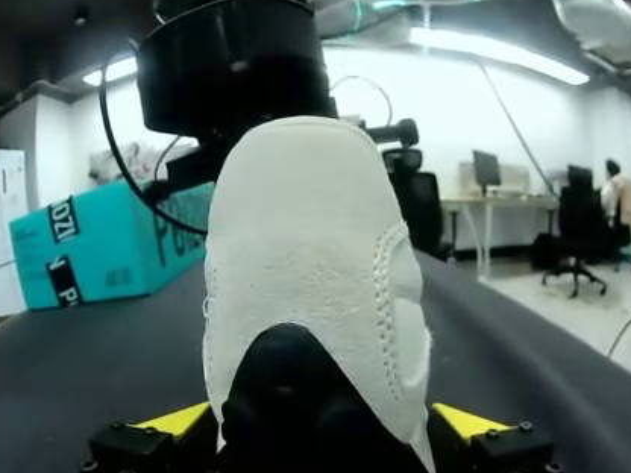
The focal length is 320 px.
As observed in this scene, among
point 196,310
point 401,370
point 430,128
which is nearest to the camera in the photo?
point 401,370

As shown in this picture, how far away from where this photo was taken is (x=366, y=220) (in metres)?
0.088

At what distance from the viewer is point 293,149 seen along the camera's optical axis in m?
0.091

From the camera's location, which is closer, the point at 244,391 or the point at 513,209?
the point at 244,391

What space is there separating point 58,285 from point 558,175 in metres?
4.739

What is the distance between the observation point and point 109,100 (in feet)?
9.549

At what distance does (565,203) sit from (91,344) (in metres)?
3.347

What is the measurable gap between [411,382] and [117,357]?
23.7cm

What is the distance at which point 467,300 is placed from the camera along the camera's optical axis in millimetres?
260

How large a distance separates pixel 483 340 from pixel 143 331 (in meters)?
0.288

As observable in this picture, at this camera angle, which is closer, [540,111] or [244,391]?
[244,391]

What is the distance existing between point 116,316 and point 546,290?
291.2 cm

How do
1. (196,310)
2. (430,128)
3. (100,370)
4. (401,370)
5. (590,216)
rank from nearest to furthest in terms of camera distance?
(401,370) → (100,370) → (196,310) → (590,216) → (430,128)

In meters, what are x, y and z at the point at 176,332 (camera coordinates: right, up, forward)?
(-0.123, -0.080, 0.253)

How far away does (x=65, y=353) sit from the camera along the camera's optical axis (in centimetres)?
21.8

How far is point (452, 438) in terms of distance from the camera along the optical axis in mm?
74

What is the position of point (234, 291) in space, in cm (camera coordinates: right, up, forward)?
(-2.3, -1.5, 8.7)

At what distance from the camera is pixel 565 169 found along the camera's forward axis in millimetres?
3301

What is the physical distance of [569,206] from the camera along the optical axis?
2.320 meters

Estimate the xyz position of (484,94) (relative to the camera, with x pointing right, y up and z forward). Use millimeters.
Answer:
(1918, 1749, 3125)

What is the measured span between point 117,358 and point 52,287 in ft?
0.974

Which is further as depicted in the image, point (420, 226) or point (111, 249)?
point (420, 226)

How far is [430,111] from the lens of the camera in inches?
122.45
